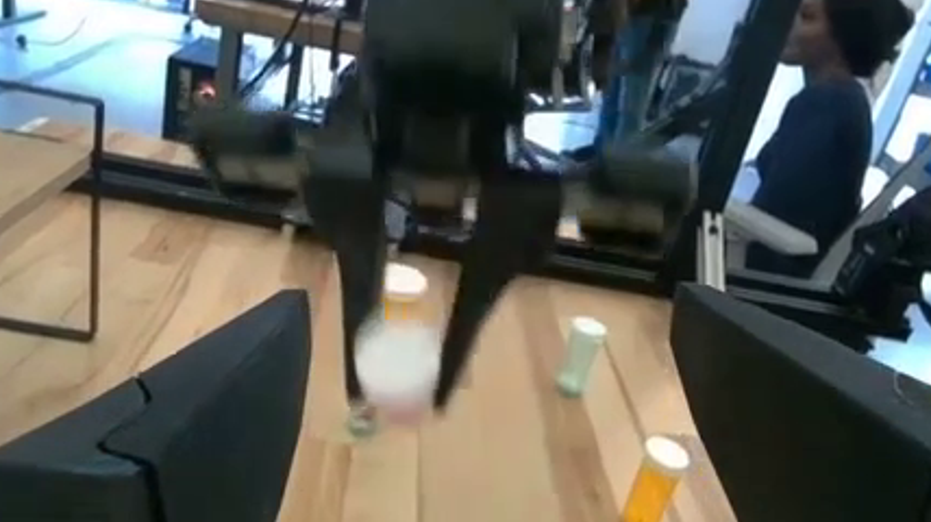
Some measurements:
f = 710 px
<question>Determine the vertical component, in the gripper camera image, of the small orange bottle at column 664, row 453's offset from the gripper's pointing line. Measure in mm. Tell me briefly.</question>
<answer>Move 237 mm down.</answer>
<question>how far left or right do the fingers have to go to be in line with the small orange bottle at column 664, row 453
Measure in mm. Tell me briefly.</question>
<answer>Maybe 133 mm to the right.</answer>
<question>How far forward along the gripper's axis does the small orange bottle at column 664, row 453 sit relative to the gripper's fingertips? Measure in mm. Tell me briefly.</question>
<answer>Roughly 252 mm ahead of the tips.</answer>
